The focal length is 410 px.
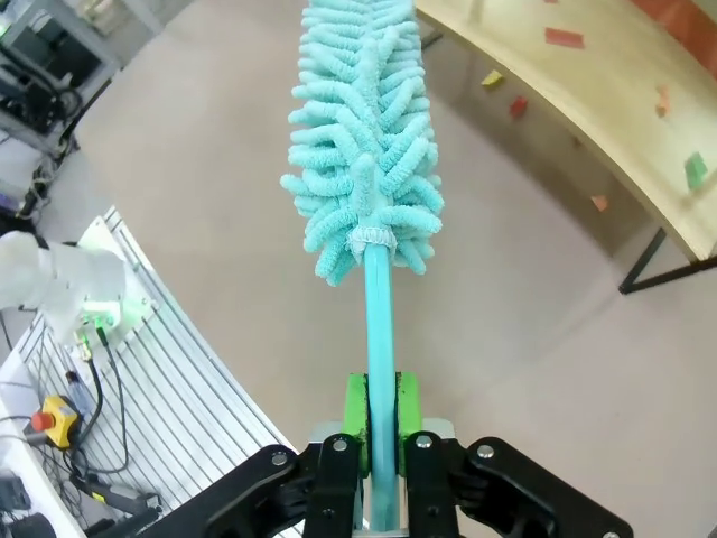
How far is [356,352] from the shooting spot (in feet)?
1.45

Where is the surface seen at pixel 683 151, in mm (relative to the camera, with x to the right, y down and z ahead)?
(282, -108, 255)

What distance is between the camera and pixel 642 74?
10.61 inches

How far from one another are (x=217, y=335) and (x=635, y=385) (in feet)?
1.65

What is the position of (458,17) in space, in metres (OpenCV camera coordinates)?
(0.092, -0.233, 0.303)

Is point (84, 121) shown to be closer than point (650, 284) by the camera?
No

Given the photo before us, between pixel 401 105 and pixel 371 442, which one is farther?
pixel 401 105

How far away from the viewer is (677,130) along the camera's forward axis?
25.8 cm

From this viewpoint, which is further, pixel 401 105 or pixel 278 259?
pixel 278 259

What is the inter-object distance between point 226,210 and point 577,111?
1.337ft

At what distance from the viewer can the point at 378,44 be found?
6.33 inches

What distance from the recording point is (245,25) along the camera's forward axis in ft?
1.76

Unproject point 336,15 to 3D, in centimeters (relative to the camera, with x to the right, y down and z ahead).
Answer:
(-1.0, -12.9, 17.1)

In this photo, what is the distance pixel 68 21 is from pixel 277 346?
6.269ft

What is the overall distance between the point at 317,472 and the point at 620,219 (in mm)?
466

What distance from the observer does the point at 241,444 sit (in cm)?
58.8

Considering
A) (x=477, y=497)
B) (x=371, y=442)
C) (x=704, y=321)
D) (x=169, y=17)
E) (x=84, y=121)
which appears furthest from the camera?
(x=169, y=17)

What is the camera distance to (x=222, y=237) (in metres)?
0.49

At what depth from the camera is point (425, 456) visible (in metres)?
0.10

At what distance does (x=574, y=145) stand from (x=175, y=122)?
546mm

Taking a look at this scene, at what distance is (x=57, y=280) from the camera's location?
504 mm

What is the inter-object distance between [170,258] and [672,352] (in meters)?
0.65

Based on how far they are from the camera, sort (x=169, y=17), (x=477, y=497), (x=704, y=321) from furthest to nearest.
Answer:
(x=169, y=17), (x=704, y=321), (x=477, y=497)
